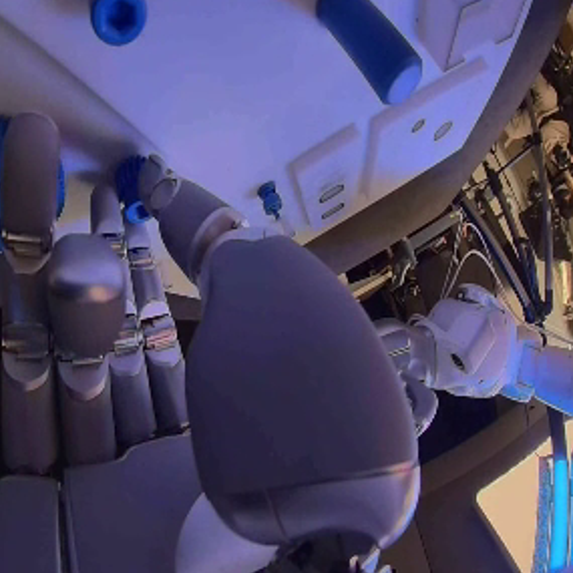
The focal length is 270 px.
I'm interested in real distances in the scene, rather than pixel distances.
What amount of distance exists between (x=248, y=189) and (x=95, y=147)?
10.7cm

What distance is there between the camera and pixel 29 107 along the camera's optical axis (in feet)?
0.179

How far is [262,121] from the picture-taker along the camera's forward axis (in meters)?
0.126

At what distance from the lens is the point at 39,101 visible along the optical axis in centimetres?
5.6

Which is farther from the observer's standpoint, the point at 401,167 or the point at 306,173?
the point at 401,167

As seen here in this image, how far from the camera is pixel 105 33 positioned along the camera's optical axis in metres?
0.040

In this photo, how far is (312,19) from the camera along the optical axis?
0.084 m

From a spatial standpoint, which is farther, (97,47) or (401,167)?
(401,167)

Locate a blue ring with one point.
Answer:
(119, 5)

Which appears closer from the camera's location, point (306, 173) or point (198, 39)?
point (198, 39)

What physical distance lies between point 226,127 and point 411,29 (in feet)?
0.354

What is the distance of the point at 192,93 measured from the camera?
0.292 feet

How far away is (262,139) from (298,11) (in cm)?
6.7

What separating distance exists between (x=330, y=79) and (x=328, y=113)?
26 mm

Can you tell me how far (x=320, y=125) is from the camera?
0.512 ft

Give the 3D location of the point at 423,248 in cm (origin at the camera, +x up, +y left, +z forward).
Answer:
(15.4, -74.8, 141.6)

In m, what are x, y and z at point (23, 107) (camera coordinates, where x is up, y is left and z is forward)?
(0.051, 0.085, 0.053)

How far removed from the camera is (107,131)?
0.279ft
